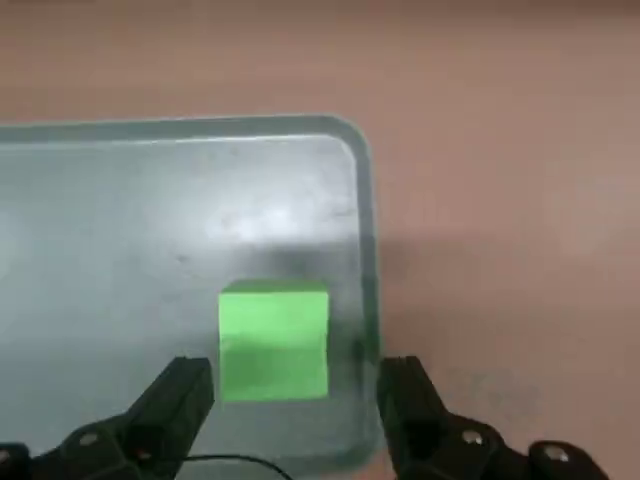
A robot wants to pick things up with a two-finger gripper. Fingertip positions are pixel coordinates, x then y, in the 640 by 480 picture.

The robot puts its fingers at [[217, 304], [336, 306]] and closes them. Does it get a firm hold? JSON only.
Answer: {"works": true}

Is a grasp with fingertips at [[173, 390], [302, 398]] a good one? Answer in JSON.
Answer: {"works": false, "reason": "slips"}

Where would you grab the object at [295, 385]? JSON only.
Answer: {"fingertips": [[211, 332], [340, 329]]}

